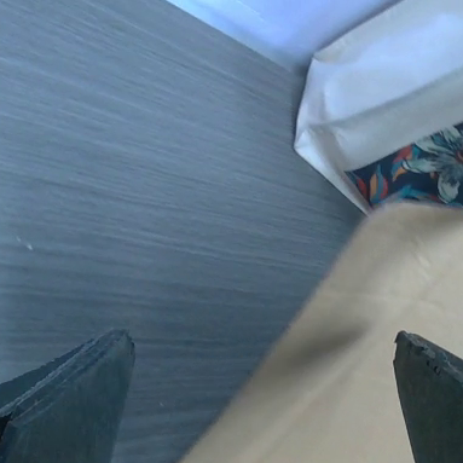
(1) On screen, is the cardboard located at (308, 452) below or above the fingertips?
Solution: Below.
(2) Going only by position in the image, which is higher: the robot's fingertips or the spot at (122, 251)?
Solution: The spot at (122, 251).
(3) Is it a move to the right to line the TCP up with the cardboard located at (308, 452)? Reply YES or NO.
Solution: YES.
